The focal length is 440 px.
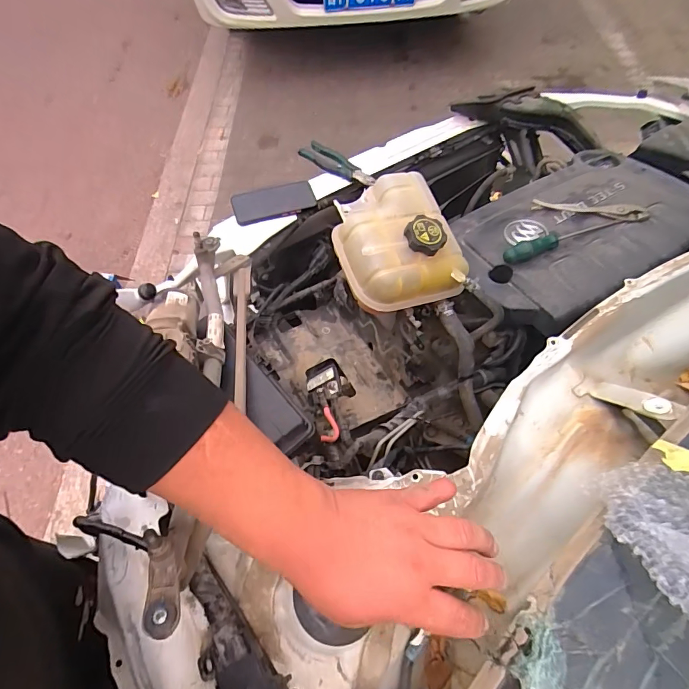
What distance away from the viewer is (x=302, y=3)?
2.00 meters

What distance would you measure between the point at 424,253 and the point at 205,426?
0.45 meters

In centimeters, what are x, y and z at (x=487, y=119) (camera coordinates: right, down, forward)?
(34.6, -54.2, 105.0)

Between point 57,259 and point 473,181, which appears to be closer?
point 57,259

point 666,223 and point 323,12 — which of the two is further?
point 323,12

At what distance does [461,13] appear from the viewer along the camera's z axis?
2.23 meters

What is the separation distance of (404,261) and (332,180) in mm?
365

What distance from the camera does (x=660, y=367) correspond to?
25.76 inches

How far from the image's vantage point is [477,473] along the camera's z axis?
1.537 ft

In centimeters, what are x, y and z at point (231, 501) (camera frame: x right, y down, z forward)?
(-7.8, 10.9, 30.2)

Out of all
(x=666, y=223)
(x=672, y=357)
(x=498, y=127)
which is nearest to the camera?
(x=672, y=357)

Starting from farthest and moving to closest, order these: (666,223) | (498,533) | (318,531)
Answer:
(666,223) > (498,533) > (318,531)

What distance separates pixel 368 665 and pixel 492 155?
1.18 metres

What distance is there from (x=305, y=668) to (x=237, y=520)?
21.3cm

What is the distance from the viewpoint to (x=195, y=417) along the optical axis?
0.993 ft

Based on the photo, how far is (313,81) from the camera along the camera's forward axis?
2.33 m

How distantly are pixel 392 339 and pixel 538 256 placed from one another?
273 mm

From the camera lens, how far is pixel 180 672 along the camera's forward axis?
397 mm

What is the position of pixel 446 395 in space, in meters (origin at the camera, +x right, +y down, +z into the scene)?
(0.178, 0.090, 0.763)

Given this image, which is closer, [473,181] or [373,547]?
[373,547]

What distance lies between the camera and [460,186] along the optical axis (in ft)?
3.84

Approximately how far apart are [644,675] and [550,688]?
6.4 centimetres

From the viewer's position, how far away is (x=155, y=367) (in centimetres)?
30.1
